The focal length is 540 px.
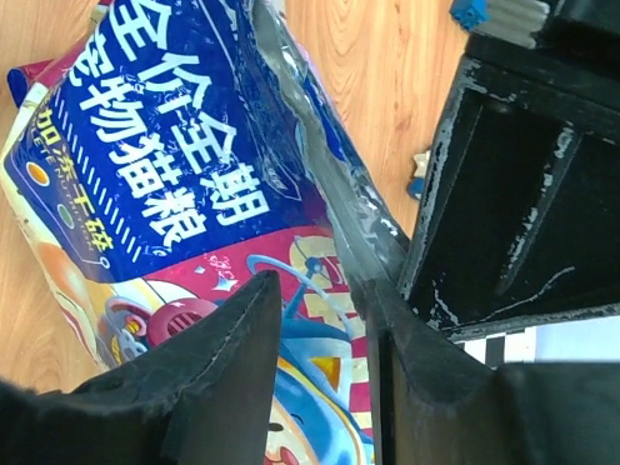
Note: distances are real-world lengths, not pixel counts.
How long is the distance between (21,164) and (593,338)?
24.30 inches

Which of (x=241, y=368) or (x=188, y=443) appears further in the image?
(x=241, y=368)

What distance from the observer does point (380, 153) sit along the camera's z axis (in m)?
0.516

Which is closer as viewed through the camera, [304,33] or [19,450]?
[19,450]

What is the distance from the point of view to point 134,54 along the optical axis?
0.573 feet

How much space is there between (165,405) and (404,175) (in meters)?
0.492

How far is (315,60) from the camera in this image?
18.54 inches

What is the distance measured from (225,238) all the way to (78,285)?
0.302ft

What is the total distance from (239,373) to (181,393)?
0.026 metres

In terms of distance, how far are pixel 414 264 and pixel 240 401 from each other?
0.198 feet

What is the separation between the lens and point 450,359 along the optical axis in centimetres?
8.6

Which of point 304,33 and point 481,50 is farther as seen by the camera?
point 304,33

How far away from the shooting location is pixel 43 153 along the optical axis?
0.698 ft

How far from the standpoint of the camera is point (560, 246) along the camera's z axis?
0.369 feet

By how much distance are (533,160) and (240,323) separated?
6.8cm

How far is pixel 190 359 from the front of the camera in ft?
0.291

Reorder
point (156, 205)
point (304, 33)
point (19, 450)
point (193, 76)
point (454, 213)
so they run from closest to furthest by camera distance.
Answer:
1. point (19, 450)
2. point (454, 213)
3. point (193, 76)
4. point (156, 205)
5. point (304, 33)

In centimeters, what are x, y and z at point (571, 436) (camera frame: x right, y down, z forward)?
(1.5, 1.2, 3.1)

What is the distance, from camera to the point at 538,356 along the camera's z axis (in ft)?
2.199

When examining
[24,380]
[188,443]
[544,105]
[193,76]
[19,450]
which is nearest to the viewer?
[19,450]

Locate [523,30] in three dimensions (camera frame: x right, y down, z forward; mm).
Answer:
(36, -34, 88)

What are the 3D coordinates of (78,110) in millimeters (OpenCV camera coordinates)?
(-82, -43, 193)

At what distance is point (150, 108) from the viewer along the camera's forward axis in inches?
7.24
